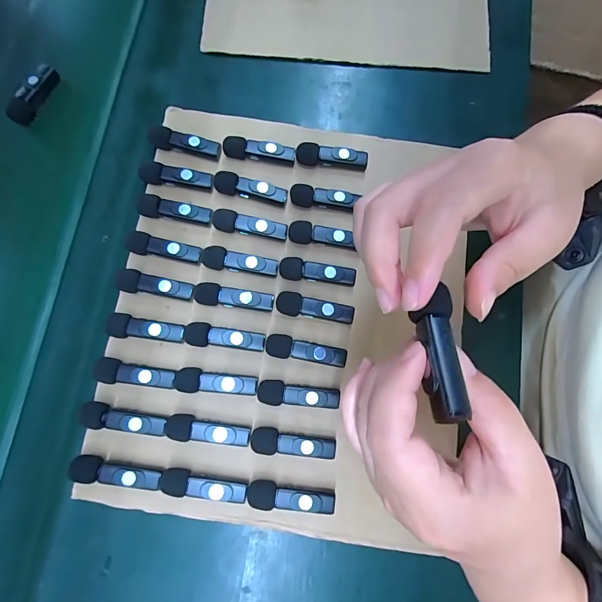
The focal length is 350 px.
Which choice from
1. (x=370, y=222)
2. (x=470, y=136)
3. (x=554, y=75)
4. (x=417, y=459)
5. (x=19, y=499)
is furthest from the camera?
(x=554, y=75)

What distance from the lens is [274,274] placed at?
29.9 centimetres

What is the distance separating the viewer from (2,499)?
0.842 feet

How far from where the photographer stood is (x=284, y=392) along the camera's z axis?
277 millimetres

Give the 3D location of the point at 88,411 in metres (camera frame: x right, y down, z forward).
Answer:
(-0.164, 0.085, 0.271)

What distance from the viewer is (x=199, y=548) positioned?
0.270m

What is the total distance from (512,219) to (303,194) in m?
0.182

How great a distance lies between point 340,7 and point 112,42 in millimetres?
243

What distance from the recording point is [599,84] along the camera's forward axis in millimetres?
441

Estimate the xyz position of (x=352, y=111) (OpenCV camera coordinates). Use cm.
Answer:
(5.1, -18.7, 34.6)

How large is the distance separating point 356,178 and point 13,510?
1.260 feet

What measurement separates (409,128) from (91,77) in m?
0.331

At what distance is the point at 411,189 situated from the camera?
6.50 inches

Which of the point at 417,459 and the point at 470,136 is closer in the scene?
the point at 417,459

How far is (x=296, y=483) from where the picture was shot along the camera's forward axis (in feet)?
0.914

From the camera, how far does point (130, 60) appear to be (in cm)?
35.3

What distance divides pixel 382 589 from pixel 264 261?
0.268 meters

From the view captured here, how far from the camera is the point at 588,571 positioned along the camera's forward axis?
0.194 meters

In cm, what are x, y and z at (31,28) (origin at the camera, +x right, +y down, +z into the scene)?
(-29.3, -29.7, 38.2)

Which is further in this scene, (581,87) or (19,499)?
(581,87)

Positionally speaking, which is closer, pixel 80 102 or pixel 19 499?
pixel 19 499

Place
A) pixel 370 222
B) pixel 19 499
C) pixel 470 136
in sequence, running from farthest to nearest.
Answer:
pixel 470 136 > pixel 19 499 > pixel 370 222

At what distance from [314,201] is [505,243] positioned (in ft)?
0.585
